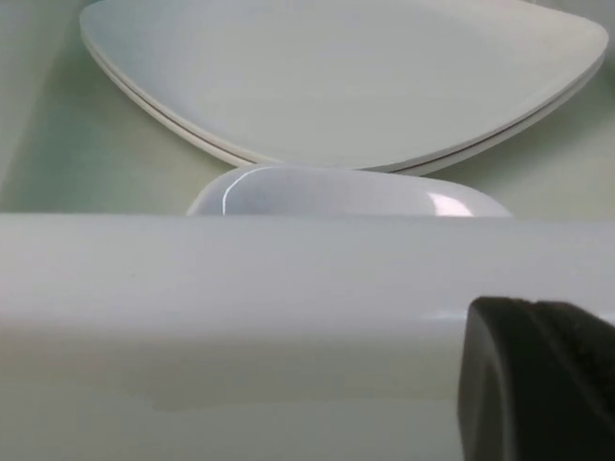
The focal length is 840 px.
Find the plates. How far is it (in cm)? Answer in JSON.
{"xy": [341, 50], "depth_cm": 49.3}
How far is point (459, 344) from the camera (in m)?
0.131
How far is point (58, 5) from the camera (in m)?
0.528
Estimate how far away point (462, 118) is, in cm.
43.1
